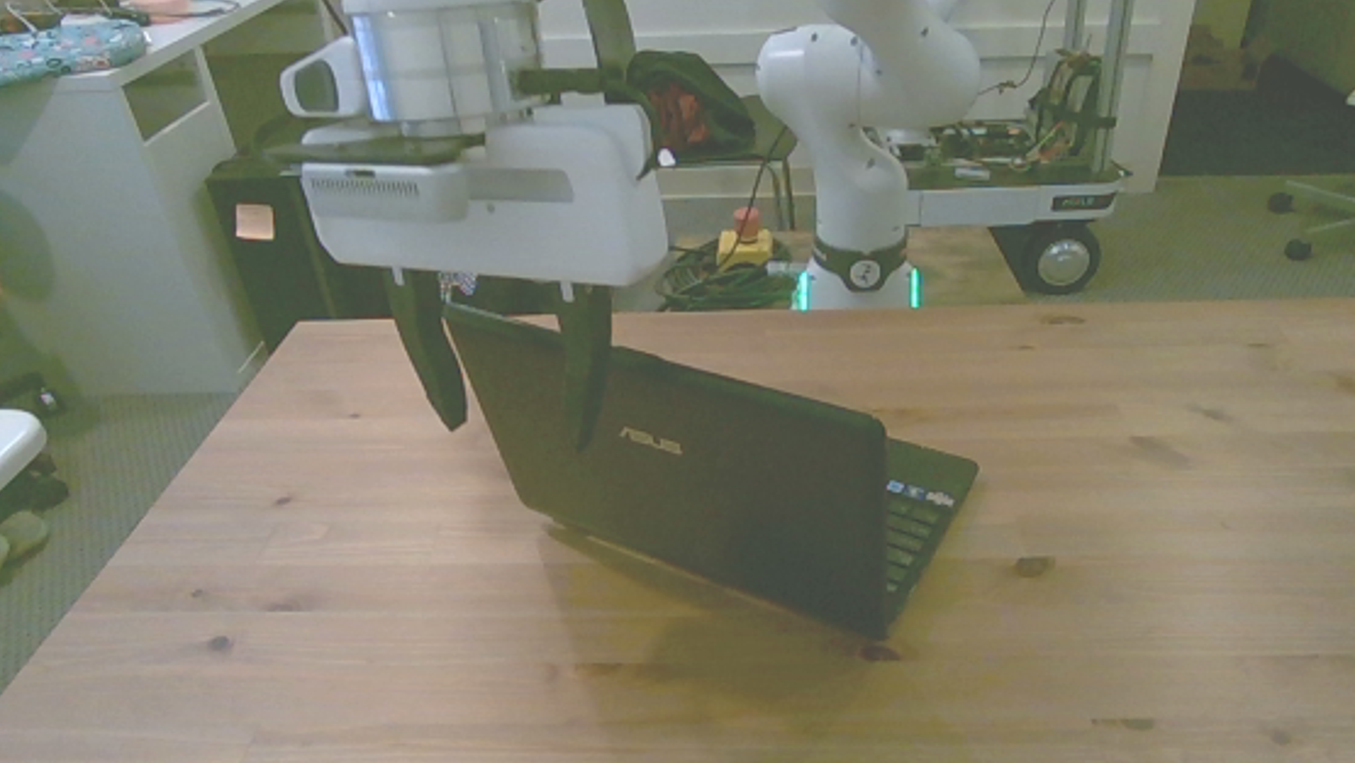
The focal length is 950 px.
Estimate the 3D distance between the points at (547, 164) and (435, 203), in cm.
7.0
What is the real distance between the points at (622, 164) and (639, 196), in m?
0.017
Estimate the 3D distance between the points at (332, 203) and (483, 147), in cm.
10.8
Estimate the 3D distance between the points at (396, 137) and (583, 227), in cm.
10.1
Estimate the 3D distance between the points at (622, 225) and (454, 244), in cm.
9.8
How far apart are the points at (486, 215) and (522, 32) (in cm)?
8.4
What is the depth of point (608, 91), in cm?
41.1
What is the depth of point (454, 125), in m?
0.427
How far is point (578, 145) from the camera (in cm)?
41.0
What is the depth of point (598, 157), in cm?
40.9
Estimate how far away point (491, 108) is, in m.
0.418
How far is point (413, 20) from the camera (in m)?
0.396
